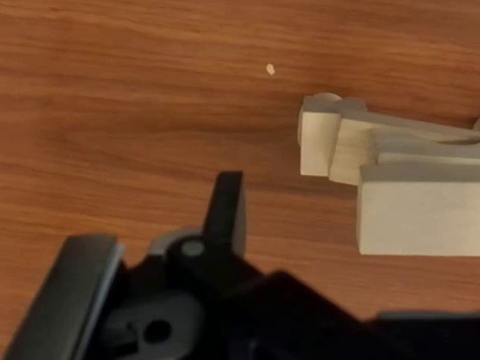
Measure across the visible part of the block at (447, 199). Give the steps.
True size ≈ 3.1 cm
Edges: (446, 255), (448, 164)
Size in pixels = sqrt((448 - 446)^2 + (255 - 164)^2) = 91 px
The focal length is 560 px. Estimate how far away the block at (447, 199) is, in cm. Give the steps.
Depth = focal length * true size / size in pixels = 560 * 3.1 / 91 = 19.1 cm
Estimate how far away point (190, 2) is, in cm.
29.9
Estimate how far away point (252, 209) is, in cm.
32.6
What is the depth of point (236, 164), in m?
0.319
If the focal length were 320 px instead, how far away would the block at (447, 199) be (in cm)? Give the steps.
Depth = focal length * true size / size in pixels = 320 * 3.1 / 91 = 10.9 cm
